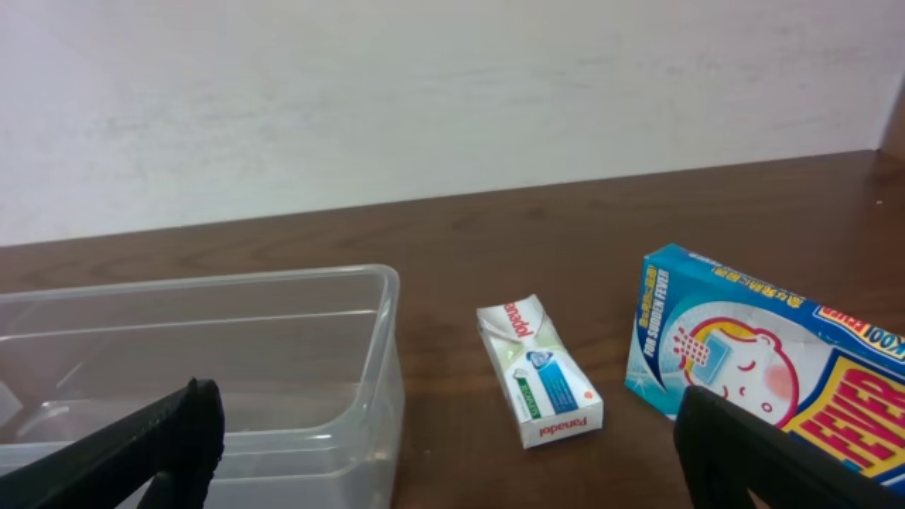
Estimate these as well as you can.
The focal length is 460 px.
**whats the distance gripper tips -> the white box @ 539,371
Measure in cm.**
20.6 cm

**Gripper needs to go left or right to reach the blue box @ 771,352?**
right

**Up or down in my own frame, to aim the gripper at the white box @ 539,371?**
down

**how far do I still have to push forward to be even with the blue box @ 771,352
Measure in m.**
0.108 m

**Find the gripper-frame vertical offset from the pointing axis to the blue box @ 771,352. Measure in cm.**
6.3 cm down

